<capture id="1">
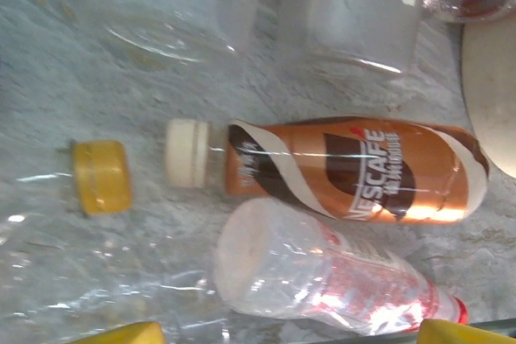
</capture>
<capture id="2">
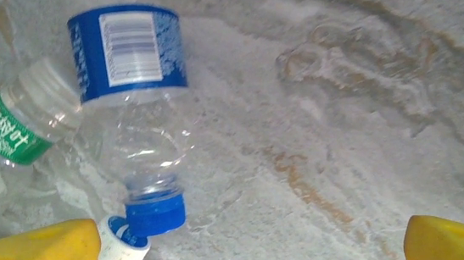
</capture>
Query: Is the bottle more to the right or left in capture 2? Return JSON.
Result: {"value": "left"}
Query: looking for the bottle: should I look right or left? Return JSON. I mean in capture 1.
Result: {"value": "right"}
